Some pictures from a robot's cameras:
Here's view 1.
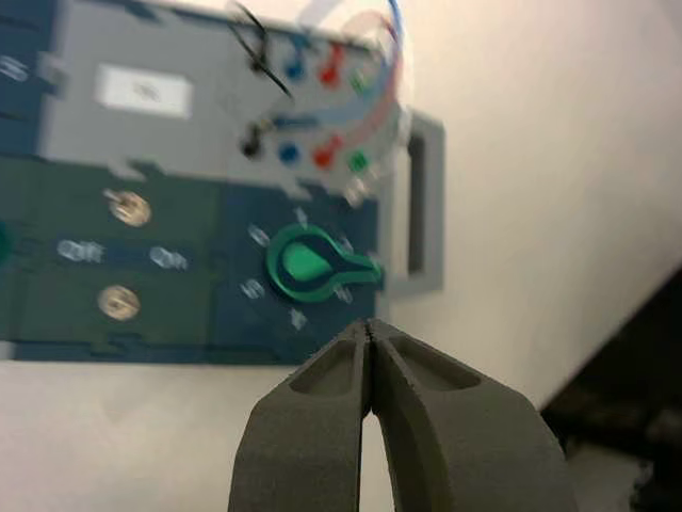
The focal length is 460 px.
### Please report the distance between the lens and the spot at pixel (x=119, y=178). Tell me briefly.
About 25.9 centimeters from the camera.

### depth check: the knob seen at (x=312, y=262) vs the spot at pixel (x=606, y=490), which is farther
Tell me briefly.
The spot at pixel (x=606, y=490) is further away.

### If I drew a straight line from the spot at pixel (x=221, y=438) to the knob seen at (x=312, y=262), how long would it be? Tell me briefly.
Approximately 15.5 centimeters.

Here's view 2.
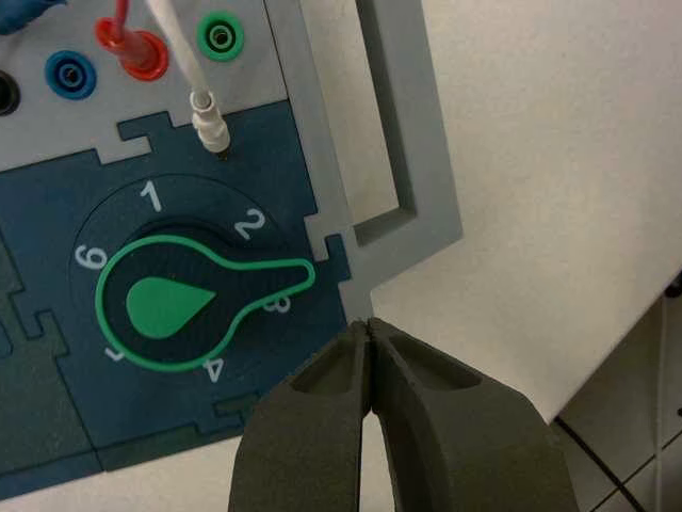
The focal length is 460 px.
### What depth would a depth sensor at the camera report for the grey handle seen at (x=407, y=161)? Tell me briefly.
Its depth is about 15.3 centimeters.

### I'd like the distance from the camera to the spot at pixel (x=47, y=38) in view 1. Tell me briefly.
It's 25.9 centimeters away.

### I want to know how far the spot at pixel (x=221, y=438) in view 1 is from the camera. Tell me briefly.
Estimated at 32.3 centimeters.

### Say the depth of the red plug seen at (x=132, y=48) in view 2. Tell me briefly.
Its depth is about 11.7 centimeters.

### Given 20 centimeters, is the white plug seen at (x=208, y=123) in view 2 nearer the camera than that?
Yes.

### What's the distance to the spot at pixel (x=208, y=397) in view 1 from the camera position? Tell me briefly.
Looks like 32.3 centimeters.

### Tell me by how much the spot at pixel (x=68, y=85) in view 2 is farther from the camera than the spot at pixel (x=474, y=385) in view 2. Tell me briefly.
by 4.6 centimeters

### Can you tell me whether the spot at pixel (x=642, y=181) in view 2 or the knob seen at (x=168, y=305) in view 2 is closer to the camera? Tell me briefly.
the knob seen at (x=168, y=305) in view 2

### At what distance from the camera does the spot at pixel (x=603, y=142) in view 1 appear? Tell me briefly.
The camera is 46.9 centimeters from the spot at pixel (x=603, y=142) in view 1.

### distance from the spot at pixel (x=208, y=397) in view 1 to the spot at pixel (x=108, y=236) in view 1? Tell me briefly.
Somewhere around 13.5 centimeters.

